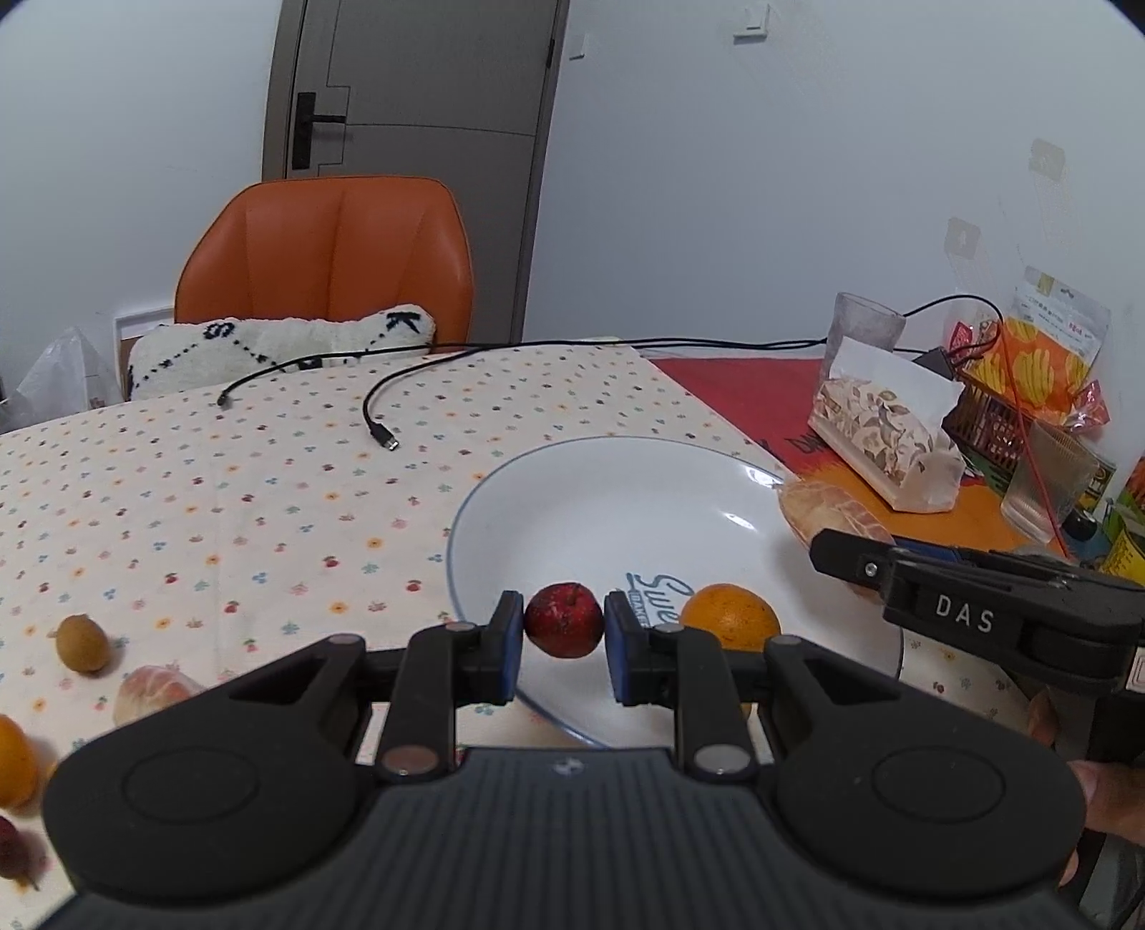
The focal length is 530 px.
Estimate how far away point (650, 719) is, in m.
0.190
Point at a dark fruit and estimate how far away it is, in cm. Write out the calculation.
Pixel: (562, 614)
Edges: (563, 582), (563, 657)
Apparent size = 657 - 582 = 75 px
Real size ~ 2.0 cm
Distance from the camera = focal length * real size / apparent size = 530 * 2.0 / 75 = 14.1 cm
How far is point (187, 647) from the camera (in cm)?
18.1
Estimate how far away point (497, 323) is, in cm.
180.6
